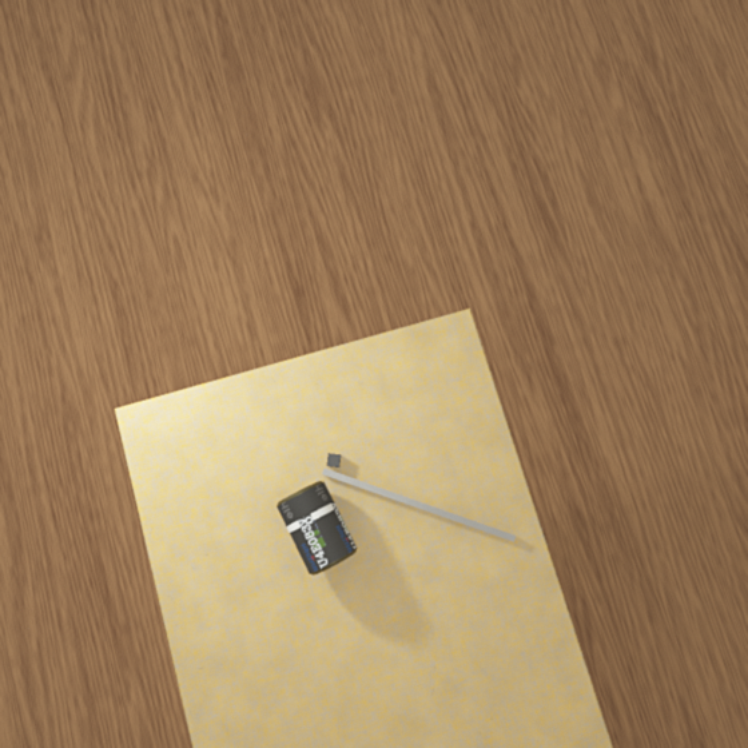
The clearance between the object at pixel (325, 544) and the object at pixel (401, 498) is 0.5 inches.
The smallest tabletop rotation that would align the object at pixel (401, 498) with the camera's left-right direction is 19°.
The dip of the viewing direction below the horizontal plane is 80°.
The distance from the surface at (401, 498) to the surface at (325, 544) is 5.3 inches.
